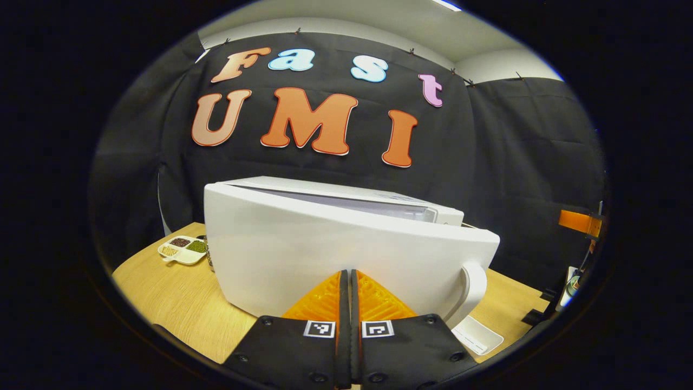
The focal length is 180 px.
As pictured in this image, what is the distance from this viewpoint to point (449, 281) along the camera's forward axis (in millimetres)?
138

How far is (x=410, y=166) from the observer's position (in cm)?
74.8

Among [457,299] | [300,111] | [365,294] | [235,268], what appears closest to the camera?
[365,294]

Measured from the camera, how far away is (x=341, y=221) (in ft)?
0.469

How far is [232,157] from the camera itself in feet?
2.002

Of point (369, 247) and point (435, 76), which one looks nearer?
point (369, 247)

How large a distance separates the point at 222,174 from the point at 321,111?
53.4cm

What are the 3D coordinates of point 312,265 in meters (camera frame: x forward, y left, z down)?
(0.155, 0.033, 0.075)

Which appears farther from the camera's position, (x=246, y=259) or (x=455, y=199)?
(x=455, y=199)

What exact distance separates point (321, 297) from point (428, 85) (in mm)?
1121

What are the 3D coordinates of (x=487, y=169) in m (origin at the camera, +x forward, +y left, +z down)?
(0.778, -0.857, -0.187)

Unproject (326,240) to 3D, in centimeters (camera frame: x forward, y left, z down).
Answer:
(14.7, 1.7, 4.3)

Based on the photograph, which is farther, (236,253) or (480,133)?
(480,133)

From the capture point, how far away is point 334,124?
66.1 centimetres

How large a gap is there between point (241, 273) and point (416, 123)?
89.3 centimetres

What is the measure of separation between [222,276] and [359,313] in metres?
0.231

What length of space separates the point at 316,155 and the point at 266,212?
56.5 cm

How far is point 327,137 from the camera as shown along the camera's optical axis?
0.667 metres

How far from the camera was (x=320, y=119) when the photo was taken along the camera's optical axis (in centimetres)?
64.8

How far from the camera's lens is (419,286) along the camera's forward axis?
14.3 cm

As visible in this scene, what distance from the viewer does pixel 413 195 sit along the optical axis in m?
0.767

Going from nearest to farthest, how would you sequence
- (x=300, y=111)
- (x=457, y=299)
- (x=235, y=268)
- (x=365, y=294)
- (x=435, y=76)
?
(x=365, y=294), (x=457, y=299), (x=235, y=268), (x=300, y=111), (x=435, y=76)
